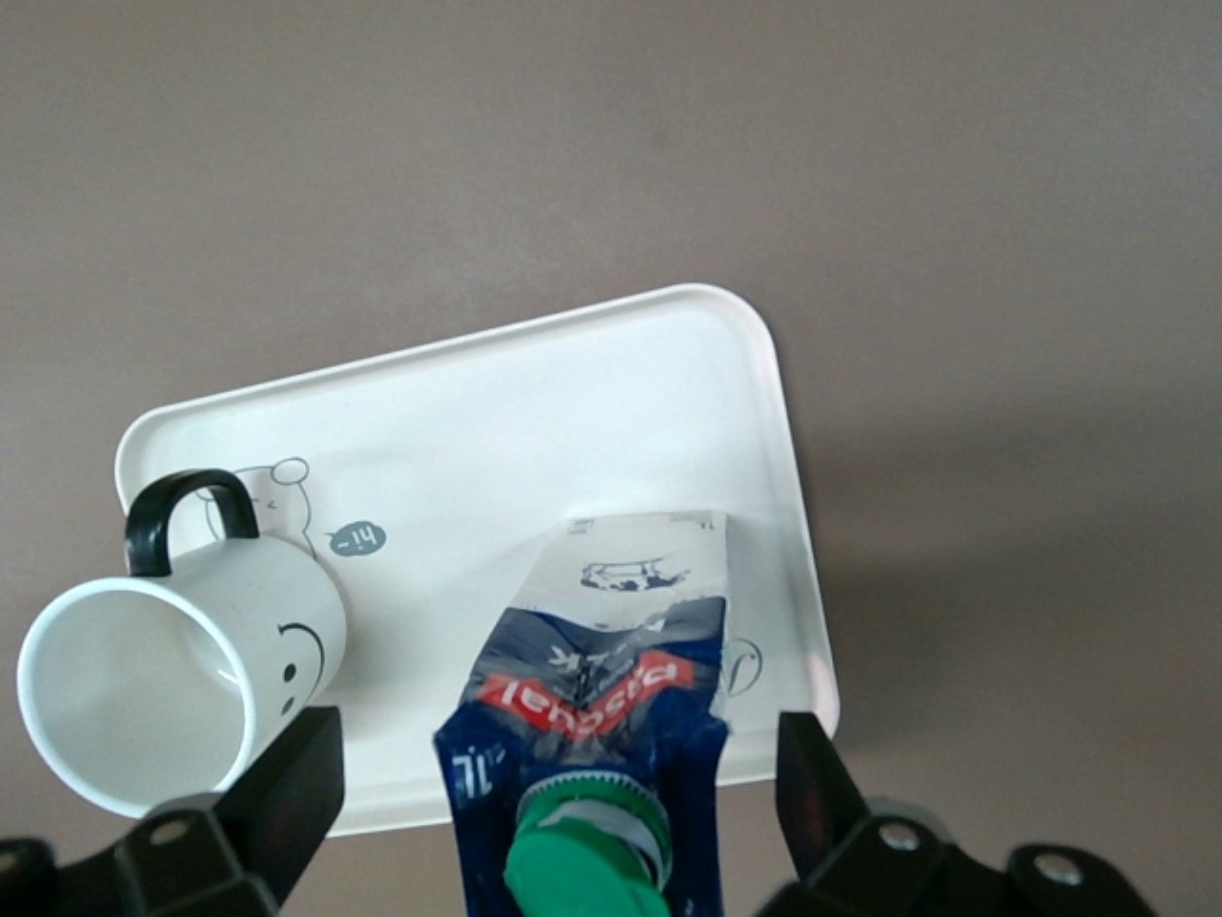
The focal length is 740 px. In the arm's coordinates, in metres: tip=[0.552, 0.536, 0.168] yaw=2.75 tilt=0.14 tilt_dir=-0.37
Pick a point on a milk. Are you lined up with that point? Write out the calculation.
Milk: at (602, 709)
Where the gripper would land: (567, 730)
Error right in the picture ≈ 0.009 m
Error up in the picture ≈ 0.009 m
Picture right, in the arm's axes = (cos(yaw), sin(yaw)) = (cos(2.75), sin(2.75)) = (-0.924, 0.382)
Picture up, in the arm's axes = (-sin(yaw), cos(yaw)) = (-0.382, -0.924)
Move = error right × picture right + error up × picture up = 0.009 × (-0.924, 0.382) + 0.009 × (-0.382, -0.924) = (-0.012, -0.005) m
Goal = tip + move = (0.552, 0.536) + (-0.012, -0.005) = (0.540, 0.531) m
Distance to move = √((-0.012)² + (-0.005)²) = 0.013 m
Lined up (within 0.02 m)? 0.013 < 0.02, so yes
